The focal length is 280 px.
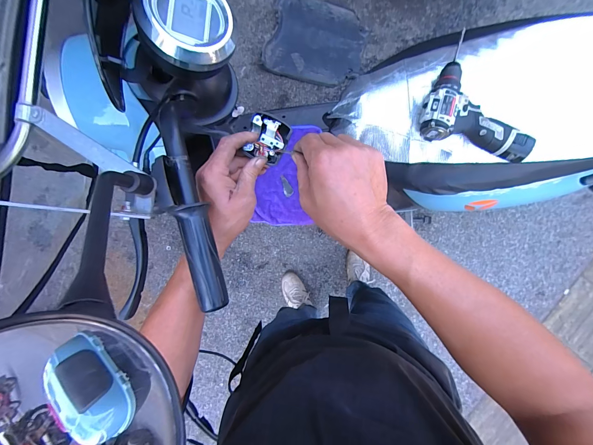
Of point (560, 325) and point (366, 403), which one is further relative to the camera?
point (560, 325)

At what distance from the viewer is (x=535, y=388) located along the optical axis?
224mm

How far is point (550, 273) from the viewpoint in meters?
1.29

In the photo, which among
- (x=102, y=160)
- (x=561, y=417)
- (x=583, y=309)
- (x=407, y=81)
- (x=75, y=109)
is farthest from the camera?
(x=583, y=309)

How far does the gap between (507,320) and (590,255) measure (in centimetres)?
160.1

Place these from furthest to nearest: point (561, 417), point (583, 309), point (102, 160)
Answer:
point (583, 309), point (102, 160), point (561, 417)

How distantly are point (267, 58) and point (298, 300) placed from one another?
110.7 centimetres

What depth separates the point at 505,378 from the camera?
23.9 centimetres

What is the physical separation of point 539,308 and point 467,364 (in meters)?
1.43

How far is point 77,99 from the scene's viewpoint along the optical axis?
1.447 feet

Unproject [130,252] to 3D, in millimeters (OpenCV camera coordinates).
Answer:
(-778, 142, 1330)

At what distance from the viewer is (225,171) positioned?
1.088 feet

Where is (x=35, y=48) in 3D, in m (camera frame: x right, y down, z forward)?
(-0.284, -0.189, 0.308)

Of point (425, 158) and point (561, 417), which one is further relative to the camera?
point (425, 158)

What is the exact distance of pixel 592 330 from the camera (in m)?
1.29

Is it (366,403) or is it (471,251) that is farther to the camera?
(471,251)

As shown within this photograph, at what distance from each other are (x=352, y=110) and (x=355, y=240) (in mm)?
419

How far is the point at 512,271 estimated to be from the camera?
1304mm

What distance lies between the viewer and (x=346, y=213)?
265mm

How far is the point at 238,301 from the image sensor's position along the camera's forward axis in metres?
1.33

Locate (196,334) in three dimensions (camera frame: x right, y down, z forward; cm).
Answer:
(-12.2, 13.7, 34.7)

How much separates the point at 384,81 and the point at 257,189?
532 mm

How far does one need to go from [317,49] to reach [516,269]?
1.37m
